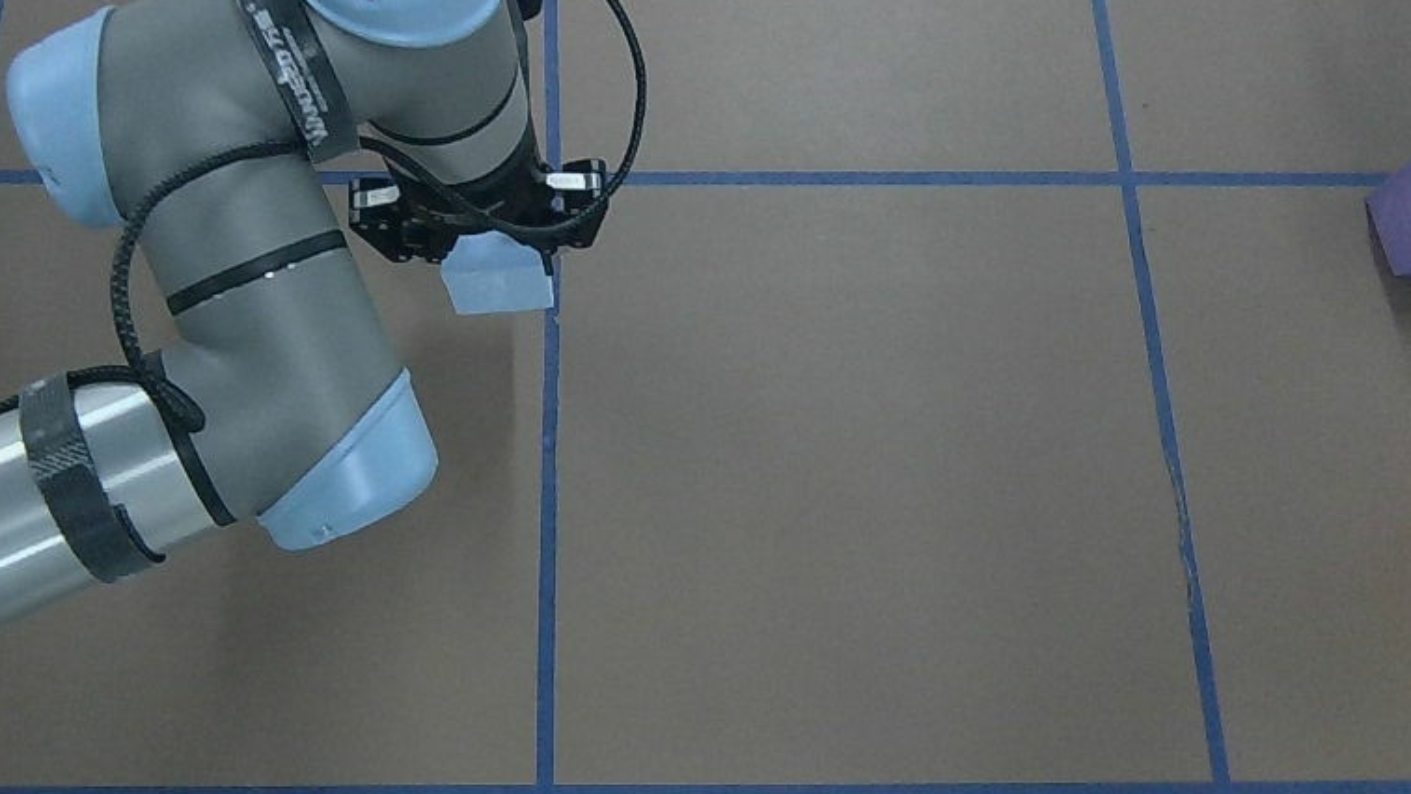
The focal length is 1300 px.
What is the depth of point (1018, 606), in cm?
80.0
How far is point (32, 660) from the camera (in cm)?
78.3
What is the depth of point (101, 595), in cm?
79.5
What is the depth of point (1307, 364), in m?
0.857
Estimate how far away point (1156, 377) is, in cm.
85.2
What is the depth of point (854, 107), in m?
0.924
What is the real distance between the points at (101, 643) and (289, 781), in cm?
14.3
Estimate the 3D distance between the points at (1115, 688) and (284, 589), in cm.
50.6
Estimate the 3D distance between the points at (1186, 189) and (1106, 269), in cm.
8.6
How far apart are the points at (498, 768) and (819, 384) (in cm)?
31.3
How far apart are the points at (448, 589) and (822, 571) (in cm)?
23.0
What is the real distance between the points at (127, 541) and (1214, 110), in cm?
79.5
